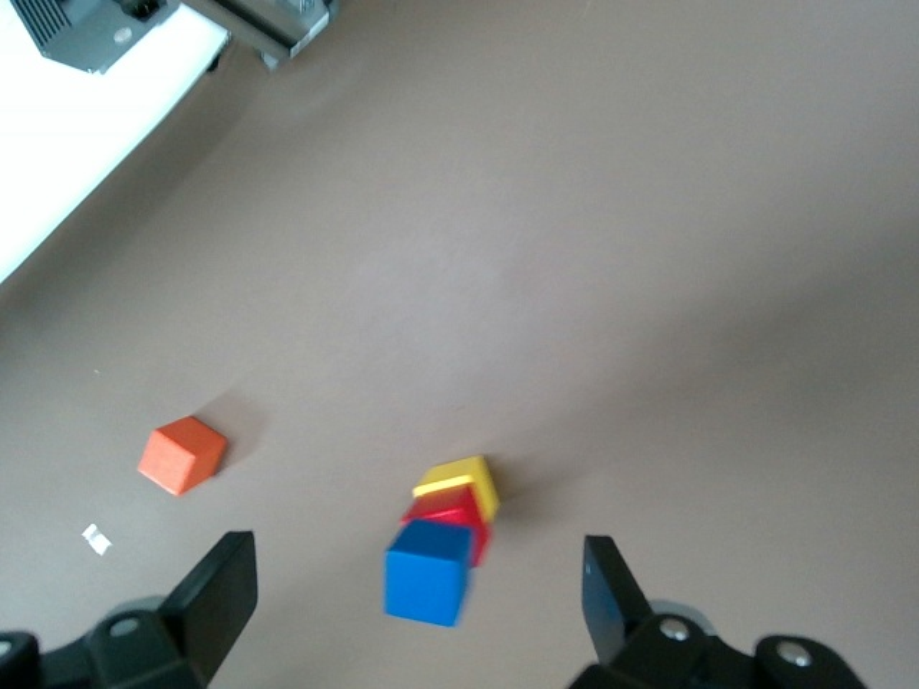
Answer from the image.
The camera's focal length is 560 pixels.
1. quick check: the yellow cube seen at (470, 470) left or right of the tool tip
Right.
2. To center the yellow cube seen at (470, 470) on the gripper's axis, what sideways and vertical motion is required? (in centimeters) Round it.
Right 2 cm, down 8 cm.
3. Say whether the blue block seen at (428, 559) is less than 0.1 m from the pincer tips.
No.
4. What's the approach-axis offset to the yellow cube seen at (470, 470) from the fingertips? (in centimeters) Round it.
Around 30 cm.
